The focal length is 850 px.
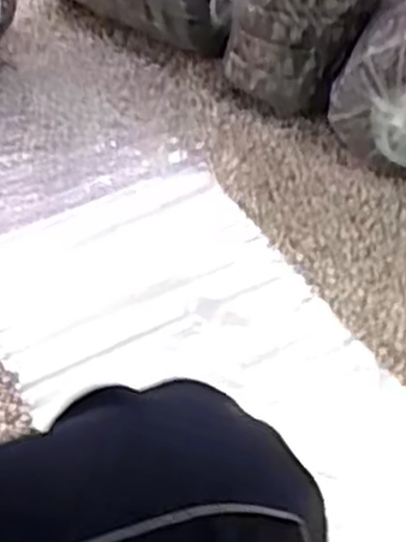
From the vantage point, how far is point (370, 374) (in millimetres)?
973

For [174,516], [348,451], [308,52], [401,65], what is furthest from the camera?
[308,52]

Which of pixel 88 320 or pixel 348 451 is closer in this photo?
pixel 348 451

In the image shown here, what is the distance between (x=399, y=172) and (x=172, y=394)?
90.8 cm

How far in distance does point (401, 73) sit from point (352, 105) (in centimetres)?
8.3

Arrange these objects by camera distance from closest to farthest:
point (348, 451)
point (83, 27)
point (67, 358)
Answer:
point (348, 451)
point (67, 358)
point (83, 27)

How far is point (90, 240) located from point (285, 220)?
0.270 metres

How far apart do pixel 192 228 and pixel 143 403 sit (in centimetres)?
76.3

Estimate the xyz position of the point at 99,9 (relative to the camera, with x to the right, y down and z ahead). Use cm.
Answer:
(-18.6, -46.8, 154.3)

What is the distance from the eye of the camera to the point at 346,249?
44.68 inches

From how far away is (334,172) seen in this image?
4.116 ft

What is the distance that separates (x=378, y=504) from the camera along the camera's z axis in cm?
86.1

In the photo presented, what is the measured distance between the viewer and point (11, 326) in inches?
40.91

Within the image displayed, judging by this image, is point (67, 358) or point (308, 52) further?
point (308, 52)

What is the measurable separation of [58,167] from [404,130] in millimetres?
508

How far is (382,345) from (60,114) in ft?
2.196

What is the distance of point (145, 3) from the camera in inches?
55.77

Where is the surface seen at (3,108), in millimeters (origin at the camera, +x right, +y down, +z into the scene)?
(-328, -265, 1404)

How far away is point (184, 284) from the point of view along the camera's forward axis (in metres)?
1.078

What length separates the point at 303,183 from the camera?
1231mm

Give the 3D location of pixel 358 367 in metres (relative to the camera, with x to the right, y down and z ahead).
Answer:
(0.179, 0.111, 0.980)

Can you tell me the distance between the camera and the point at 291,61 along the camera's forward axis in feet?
4.161

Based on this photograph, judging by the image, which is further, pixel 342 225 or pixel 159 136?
pixel 159 136
